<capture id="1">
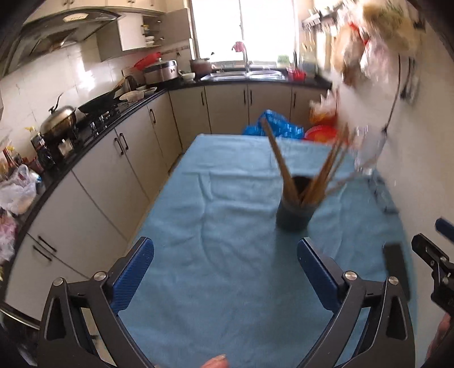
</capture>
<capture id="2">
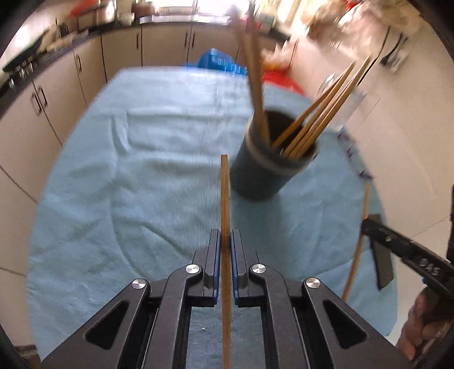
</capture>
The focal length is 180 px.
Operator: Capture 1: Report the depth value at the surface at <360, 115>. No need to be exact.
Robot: around 69 cm
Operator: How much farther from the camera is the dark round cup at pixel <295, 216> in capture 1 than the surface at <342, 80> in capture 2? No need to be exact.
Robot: 16 cm
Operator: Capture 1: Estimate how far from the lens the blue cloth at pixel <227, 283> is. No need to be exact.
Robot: around 28 cm
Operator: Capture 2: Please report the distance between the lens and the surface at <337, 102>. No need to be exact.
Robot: around 14 cm
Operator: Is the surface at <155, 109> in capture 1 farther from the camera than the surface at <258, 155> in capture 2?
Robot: yes
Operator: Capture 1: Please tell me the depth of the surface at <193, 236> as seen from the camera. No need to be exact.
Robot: around 35 cm
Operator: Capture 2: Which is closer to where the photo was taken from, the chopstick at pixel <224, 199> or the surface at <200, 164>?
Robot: the chopstick at pixel <224, 199>
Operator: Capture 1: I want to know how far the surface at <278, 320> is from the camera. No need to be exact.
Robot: around 22 cm
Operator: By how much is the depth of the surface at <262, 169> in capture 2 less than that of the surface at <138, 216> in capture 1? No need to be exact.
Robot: 102 cm
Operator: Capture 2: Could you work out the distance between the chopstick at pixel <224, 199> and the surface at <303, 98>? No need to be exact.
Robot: around 50 cm
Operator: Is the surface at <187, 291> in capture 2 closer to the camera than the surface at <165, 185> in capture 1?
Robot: yes
